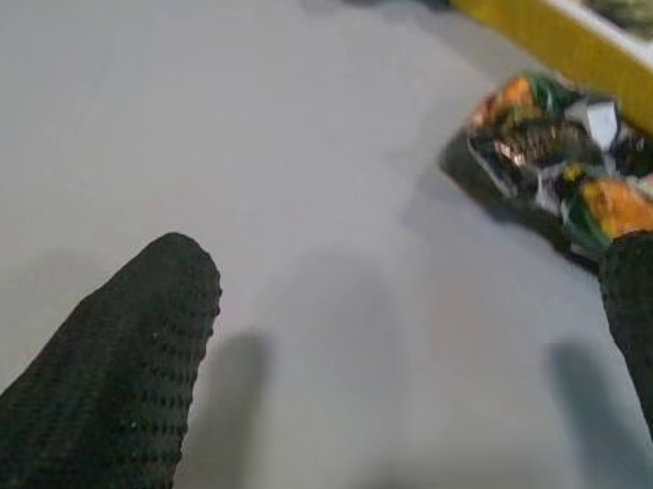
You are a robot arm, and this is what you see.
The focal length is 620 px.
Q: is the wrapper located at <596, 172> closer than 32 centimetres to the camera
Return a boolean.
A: True
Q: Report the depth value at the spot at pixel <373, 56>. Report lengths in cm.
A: ~24.4 centimetres.
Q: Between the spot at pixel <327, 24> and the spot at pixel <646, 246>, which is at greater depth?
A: The spot at pixel <327, 24>.
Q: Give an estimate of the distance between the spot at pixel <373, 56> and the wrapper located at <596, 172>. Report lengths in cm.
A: ~11.5 centimetres.
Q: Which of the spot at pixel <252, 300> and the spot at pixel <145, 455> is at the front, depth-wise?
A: The spot at pixel <145, 455>.
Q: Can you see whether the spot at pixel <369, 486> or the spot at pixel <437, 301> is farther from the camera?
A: The spot at pixel <437, 301>.
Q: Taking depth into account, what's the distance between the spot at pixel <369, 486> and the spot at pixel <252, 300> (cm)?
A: ~5.1 centimetres.
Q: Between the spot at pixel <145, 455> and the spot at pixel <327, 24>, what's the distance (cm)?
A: ~22.2 centimetres.
